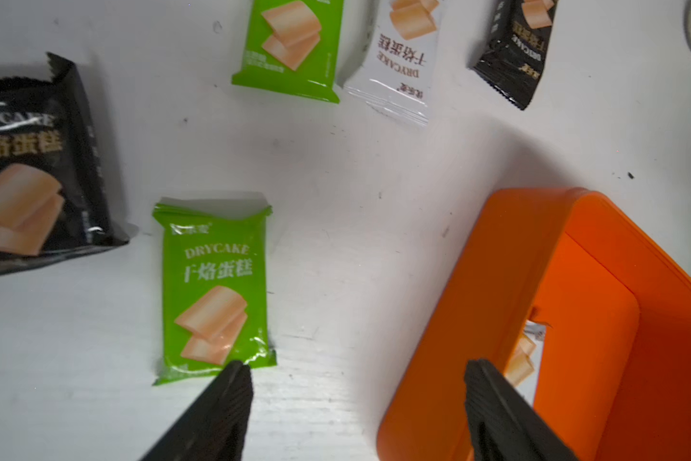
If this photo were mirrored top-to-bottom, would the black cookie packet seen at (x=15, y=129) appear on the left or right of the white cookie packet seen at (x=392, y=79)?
Left

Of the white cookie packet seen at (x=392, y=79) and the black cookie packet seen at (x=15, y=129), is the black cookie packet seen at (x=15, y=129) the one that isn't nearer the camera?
No

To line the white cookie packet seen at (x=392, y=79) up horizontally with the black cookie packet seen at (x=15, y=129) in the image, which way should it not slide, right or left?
Right

